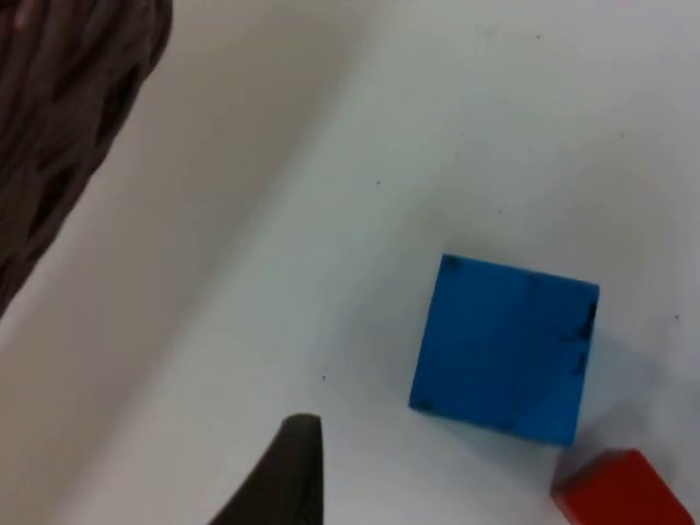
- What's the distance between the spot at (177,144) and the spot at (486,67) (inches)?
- 5.4 inches
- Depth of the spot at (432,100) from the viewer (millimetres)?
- 283 millimetres
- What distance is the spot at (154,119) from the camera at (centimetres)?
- 29.4 centimetres
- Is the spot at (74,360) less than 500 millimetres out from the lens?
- yes
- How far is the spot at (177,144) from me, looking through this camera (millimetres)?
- 290 millimetres
